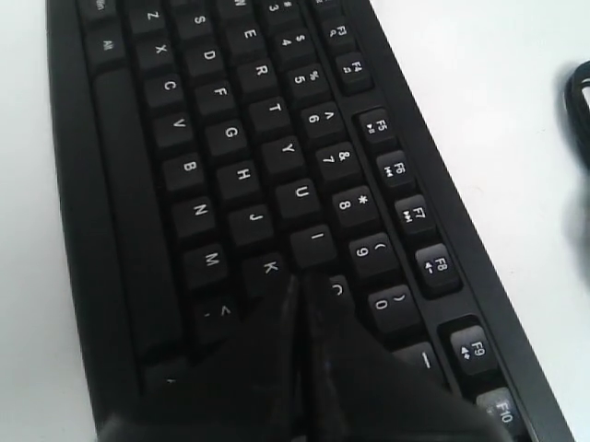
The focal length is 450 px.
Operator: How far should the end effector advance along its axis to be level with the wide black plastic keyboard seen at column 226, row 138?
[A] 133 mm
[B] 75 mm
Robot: B
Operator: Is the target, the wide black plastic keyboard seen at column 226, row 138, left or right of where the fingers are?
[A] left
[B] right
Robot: A
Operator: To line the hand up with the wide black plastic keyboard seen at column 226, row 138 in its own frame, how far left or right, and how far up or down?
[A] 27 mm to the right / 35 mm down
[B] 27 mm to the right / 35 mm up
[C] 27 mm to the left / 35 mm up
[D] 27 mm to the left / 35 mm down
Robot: C
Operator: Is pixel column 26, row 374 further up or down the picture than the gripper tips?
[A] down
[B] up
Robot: A
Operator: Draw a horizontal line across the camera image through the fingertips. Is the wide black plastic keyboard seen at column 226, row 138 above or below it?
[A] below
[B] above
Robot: B
